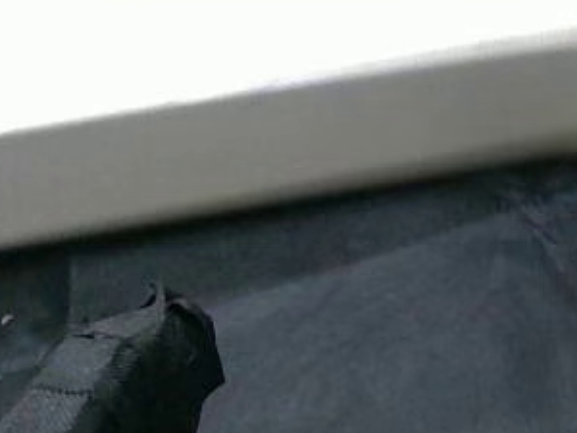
The distance from the camera to pixel <152, 183> is 0.218 m.
Comparing the black cloth at <422, 362> with pixel <464, 151>, the nearer to the camera is the black cloth at <422, 362>.
The distance between the lens and pixel <556, 114> is 0.211 m.
The camera sees pixel <193, 355> at a depth of 0.096 m.
Measured in 3D, the distance from the black cloth at <422, 362> to pixel <149, 416> is 0.103 m.
Pixel <193, 355> and pixel <152, 183> sit about 0.127 m from each other.
The camera sees pixel <50, 424> at a depth of 0.071 m.
